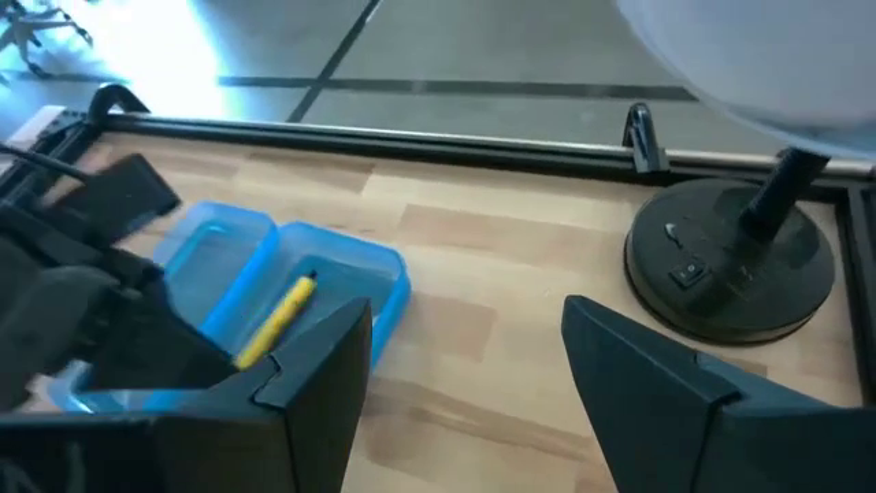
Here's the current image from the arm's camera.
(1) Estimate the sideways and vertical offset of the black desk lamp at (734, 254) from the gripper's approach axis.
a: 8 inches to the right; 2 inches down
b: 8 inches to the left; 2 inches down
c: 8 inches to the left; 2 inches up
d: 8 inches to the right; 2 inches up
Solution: a
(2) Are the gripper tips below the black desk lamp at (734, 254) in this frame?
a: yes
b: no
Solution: a
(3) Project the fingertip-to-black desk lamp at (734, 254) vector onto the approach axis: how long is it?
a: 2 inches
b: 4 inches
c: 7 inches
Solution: c
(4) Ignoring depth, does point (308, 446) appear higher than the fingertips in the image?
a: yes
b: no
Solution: b
